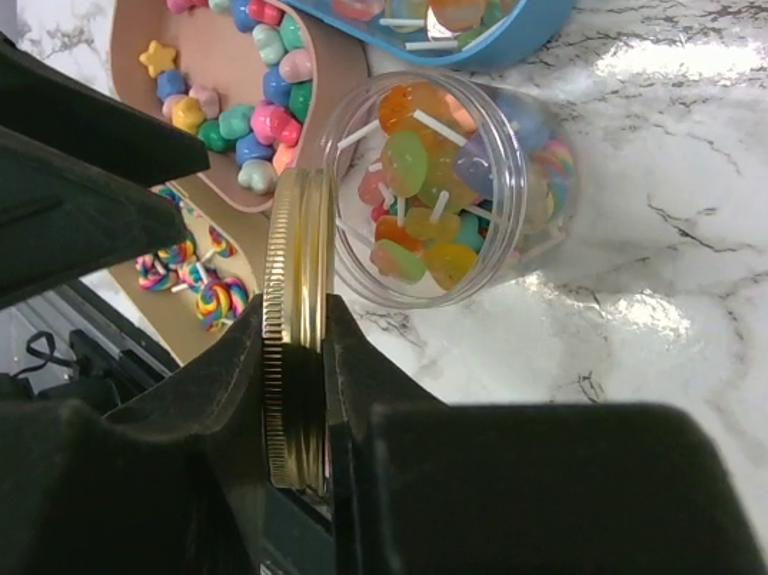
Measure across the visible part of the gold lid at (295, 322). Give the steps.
Actual span ≈ 6.9 cm
Endpoints: (289, 487), (302, 171)
Apparent span = √((302 − 289)² + (487 − 171)²) = 316 px
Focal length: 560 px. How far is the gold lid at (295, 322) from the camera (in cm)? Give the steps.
Distance from the camera = focal length × actual span / apparent span = 560 × 6.9 / 316 = 12.2 cm
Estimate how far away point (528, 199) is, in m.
0.18
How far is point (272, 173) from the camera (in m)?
0.30
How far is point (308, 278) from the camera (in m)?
0.12
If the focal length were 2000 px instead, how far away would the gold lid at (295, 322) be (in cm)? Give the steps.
Distance from the camera = focal length × actual span / apparent span = 2000 × 6.9 / 316 = 43.7 cm
